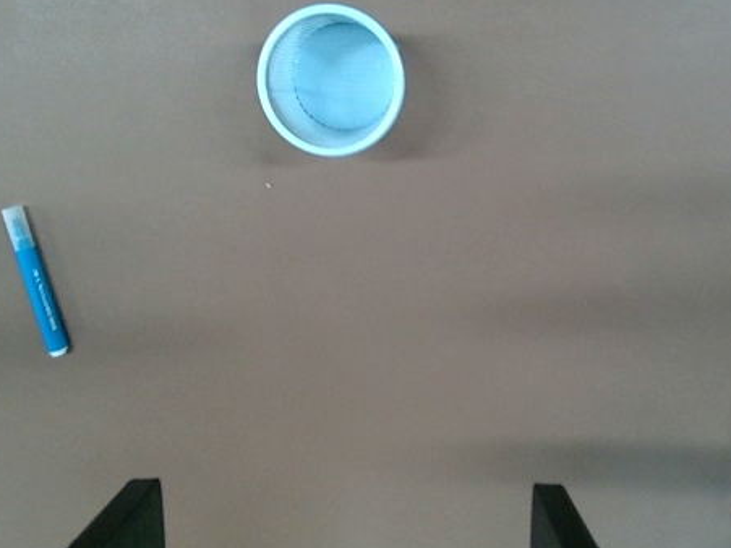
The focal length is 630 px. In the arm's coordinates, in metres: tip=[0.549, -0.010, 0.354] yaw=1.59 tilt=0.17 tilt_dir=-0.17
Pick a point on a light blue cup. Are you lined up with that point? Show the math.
Light blue cup: pixel (331, 80)
Spot straight below the gripper: (391, 218)
Offset right in the picture ≈ -0.044 m
Offset up in the picture ≈ 0.108 m
Picture right, in the arm's axes = (cos(yaw), sin(yaw)) = (cos(1.59), sin(1.59)) = (-0.019, 1.000)
Picture up, in the arm's axes = (-sin(yaw), cos(yaw)) = (-1.000, -0.019)
Move = offset right × picture right + offset up × picture up = -0.044 × (-0.019, 1.000) + 0.108 × (-1.000, -0.019) = (-0.107, -0.046) m
New position = tip + move = (0.549, -0.010) + (-0.107, -0.046) = (0.442, -0.056) m
Length of the move = √((-0.107)² + (-0.046)²) = 0.116 m
Lined up (within 0.02 m)? 0.116 ≥ 0.02, so no
